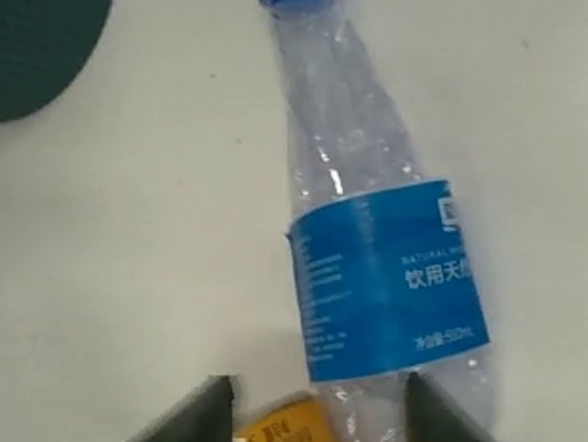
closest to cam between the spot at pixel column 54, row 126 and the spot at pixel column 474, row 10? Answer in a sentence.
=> The nearer one is the spot at pixel column 474, row 10.
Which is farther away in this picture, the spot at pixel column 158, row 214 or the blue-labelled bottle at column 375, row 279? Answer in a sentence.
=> It would be the spot at pixel column 158, row 214.
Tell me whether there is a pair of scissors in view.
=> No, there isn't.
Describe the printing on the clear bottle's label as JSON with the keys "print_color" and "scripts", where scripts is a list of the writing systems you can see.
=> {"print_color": "white", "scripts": ["Chinese", "Latin"]}
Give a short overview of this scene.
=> A clear, crumpled plastic bottle with a blue label and a blue cap lies on a pale surface. Part of a yellow-orange object shows at the bottom edge between two blurry dark gripper tips, and a dark green rounded object is partly visible in the top left corner.
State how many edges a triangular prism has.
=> Nine edges.
